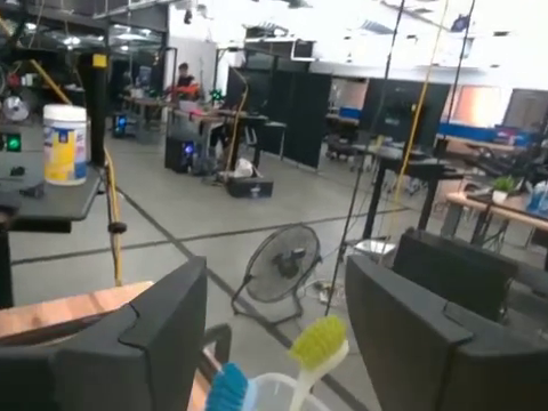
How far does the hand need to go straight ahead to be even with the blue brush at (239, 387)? Looks like 20.0 centimetres.
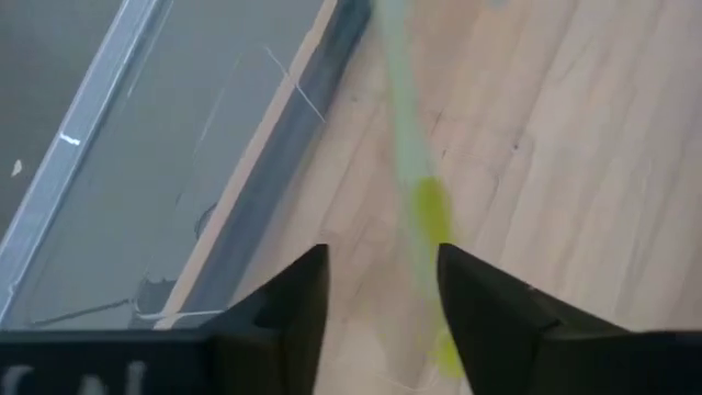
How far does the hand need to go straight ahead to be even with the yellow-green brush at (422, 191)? Looks like 12.1 centimetres.
